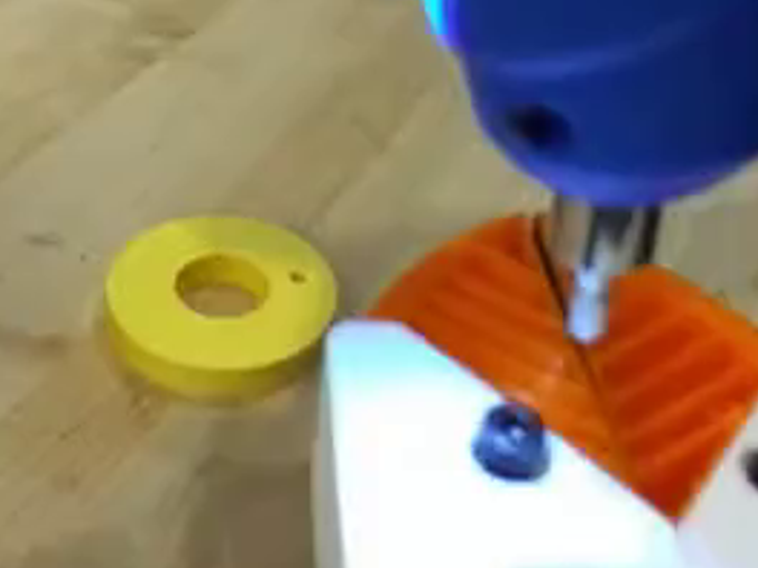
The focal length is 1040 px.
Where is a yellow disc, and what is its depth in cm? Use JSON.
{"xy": [213, 357], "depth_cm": 36.9}
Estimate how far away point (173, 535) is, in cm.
32.6
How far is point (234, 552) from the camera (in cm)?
32.3
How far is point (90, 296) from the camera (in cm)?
41.1
